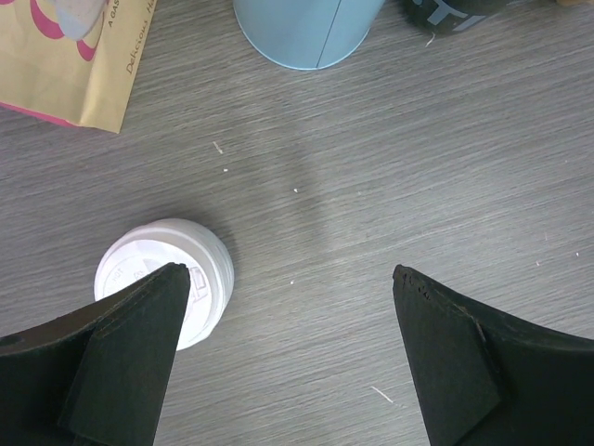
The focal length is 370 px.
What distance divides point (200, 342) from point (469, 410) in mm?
246

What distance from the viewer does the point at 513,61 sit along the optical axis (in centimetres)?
27.9

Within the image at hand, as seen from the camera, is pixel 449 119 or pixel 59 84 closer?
pixel 59 84

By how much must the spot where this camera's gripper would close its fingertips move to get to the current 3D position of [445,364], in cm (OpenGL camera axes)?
(4.3, -1.9, 5.2)

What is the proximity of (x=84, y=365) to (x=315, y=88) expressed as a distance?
246 millimetres

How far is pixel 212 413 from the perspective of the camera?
0.302m

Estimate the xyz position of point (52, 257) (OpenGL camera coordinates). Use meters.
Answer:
(-0.191, -0.025, -0.280)

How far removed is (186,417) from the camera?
0.302m

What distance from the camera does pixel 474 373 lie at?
8.2 centimetres

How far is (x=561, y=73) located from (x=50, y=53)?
344 mm

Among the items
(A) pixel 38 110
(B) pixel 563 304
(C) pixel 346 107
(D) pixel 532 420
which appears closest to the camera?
(D) pixel 532 420

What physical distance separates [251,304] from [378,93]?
19.1 centimetres

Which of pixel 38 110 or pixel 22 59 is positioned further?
pixel 38 110

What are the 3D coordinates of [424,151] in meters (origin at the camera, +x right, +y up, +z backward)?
(0.099, 0.057, -0.284)

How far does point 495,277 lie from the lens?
0.983 feet

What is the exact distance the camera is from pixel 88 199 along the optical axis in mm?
276

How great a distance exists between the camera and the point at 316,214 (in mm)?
286

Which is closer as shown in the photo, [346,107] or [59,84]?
[59,84]

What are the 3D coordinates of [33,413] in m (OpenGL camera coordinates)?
(-0.045, -0.032, -0.062)

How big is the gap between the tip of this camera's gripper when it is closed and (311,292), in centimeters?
14.9

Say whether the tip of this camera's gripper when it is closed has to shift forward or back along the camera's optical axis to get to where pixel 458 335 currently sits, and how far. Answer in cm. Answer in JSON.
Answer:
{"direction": "back", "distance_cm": 5.9}

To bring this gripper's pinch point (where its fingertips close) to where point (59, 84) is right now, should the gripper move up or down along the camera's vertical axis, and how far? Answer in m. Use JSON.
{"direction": "up", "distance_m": 0.090}

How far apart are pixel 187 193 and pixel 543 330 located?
247mm

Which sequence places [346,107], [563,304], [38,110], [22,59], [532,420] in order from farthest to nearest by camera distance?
1. [563,304]
2. [346,107]
3. [38,110]
4. [22,59]
5. [532,420]

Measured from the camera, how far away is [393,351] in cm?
30.3

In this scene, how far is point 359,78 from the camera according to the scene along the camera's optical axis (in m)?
0.275
